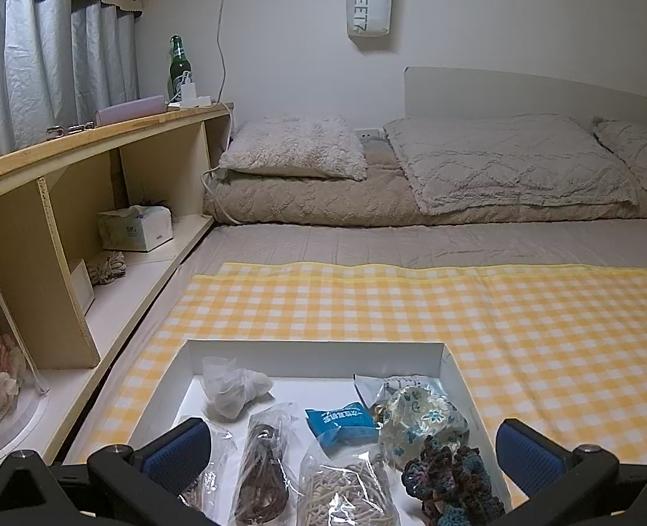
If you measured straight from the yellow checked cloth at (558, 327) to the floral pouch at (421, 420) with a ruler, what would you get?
34.9cm
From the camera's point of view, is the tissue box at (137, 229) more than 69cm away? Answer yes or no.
Yes
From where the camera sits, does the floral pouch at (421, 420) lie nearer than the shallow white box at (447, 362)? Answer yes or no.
Yes
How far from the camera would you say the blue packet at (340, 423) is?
40.2cm
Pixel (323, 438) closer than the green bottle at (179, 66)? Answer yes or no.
Yes
